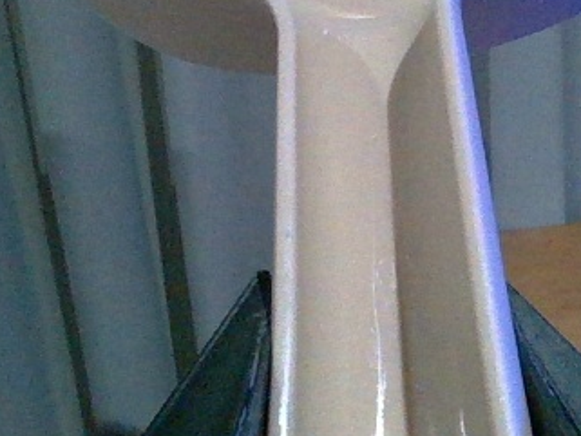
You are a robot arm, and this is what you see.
Check which of pixel (93, 51) and pixel (379, 429) is farther from the camera.

pixel (93, 51)

Is the gap between the camera and pixel (355, 85) smaller than 10 inches? (yes/no)

yes

Depth to pixel (35, 382), please.

about 33.9 inches

Compute the norm of the vector from pixel (554, 418) to pixel (542, 357).

about 0.3 inches

What is the depth value of pixel (540, 199)?

about 31.9 inches

I'd like the distance from the camera to pixel (542, 357).

about 3.1 inches

Estimate, in the real 3D scene, the distance from pixel (355, 85) to pixel (379, 429).

about 2.1 inches

